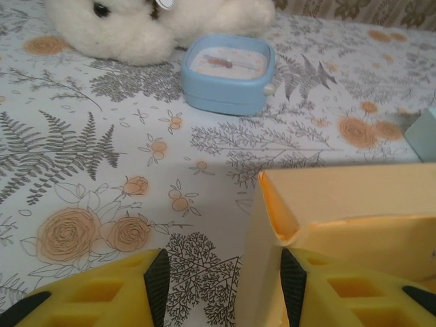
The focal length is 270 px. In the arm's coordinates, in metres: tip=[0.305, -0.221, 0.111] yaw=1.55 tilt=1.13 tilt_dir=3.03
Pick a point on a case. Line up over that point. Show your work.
Case: pixel (368, 194)
Where the gripper would land: (197, 310)
Offset right in the picture ≈ 0.059 m
Offset up in the picture ≈ 0.027 m
Picture right, in the arm's axes = (cos(yaw), sin(yaw)) = (cos(1.55), sin(1.55)) = (0.021, 1.000)
Picture up, in the arm's axes = (-sin(yaw), cos(yaw)) = (-1.000, 0.021)
Move = offset right · picture right + offset up · picture up = 0.059 · (0.021, 1.000) + 0.027 · (-1.000, 0.021) = (-0.026, 0.060) m
New position = tip + move = (0.305, -0.221) + (-0.026, 0.060) = (0.279, -0.161) m
Distance to move = √((-0.026)² + 0.060²) = 0.065 m
Lined up to begin with (within 0.02 m)? 0.065 ≥ 0.02, so no
